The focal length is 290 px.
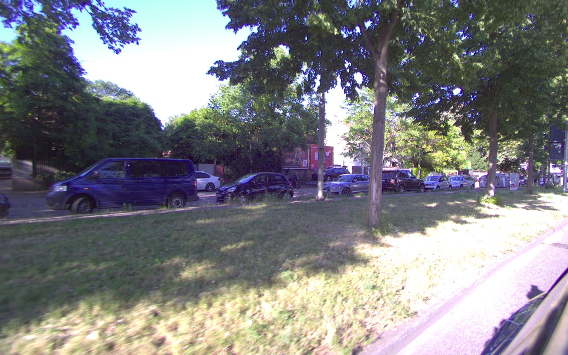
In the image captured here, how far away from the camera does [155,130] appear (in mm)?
24210

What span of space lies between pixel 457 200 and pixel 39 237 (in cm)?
1465

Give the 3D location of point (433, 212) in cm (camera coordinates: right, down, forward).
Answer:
(502, 120, 959)

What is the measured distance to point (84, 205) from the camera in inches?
367

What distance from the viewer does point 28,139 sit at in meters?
15.8

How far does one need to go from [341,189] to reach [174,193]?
947cm

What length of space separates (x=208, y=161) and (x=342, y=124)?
30.1 meters

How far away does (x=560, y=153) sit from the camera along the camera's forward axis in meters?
22.5

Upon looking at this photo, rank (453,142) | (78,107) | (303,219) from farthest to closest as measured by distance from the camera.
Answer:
(453,142), (78,107), (303,219)

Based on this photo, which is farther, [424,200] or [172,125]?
[172,125]

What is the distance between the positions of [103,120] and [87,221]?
55.3 ft

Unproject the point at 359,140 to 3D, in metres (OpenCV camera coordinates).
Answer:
(11.08, -4.46, 40.80)

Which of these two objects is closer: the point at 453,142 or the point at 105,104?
the point at 105,104

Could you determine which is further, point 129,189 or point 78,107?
point 78,107

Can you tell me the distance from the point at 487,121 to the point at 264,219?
47.6 ft

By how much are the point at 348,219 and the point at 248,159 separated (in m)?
20.7

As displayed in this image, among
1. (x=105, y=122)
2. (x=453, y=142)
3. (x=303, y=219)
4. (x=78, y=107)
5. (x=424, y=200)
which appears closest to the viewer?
(x=303, y=219)

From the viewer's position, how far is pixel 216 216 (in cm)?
748

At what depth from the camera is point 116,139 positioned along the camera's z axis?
71.7ft

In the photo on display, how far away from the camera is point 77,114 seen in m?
17.2

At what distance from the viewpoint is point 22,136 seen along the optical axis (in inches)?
607

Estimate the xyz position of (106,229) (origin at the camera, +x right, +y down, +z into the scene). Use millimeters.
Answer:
(-3453, 1064, 5856)

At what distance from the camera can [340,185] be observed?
16979 millimetres
